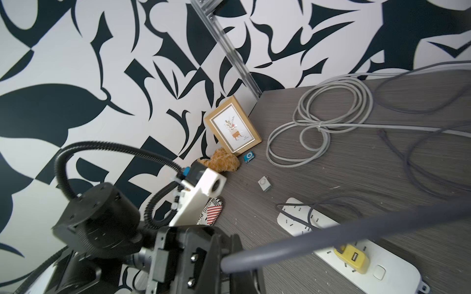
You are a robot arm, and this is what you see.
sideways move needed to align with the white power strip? Probably 26.1 centimeters to the right.
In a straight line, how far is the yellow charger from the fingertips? Approximately 28.0 centimeters.
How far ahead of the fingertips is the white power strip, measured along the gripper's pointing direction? 7.8 centimeters in the pointing direction.
